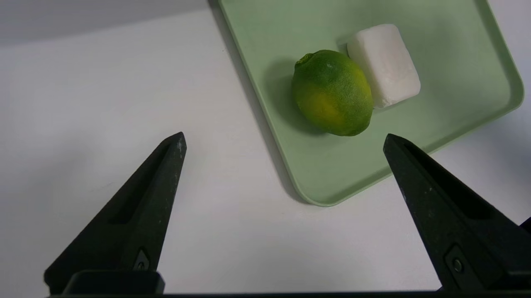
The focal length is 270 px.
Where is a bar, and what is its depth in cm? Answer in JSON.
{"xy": [383, 65], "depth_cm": 28.0}
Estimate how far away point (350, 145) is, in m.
0.285
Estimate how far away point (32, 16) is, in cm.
21.7
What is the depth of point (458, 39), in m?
0.361
